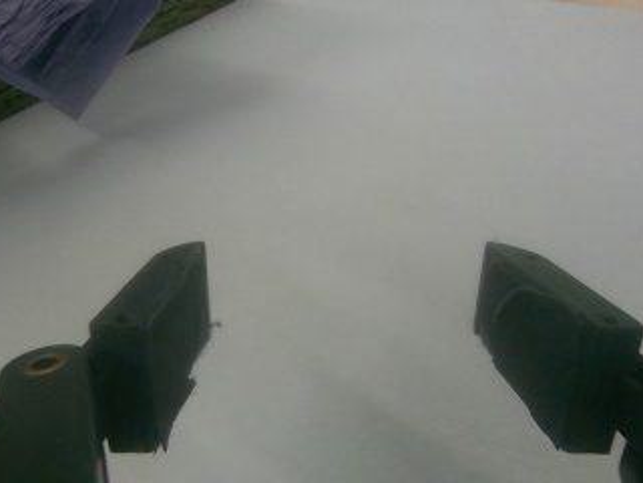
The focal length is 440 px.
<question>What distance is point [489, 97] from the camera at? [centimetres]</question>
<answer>Maybe 27.4 cm.</answer>
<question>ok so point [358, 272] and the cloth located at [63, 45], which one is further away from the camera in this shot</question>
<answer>Probably the cloth located at [63, 45].</answer>
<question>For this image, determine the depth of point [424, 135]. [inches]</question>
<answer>Maybe 10.0 in.</answer>
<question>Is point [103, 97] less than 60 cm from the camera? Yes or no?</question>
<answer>yes</answer>
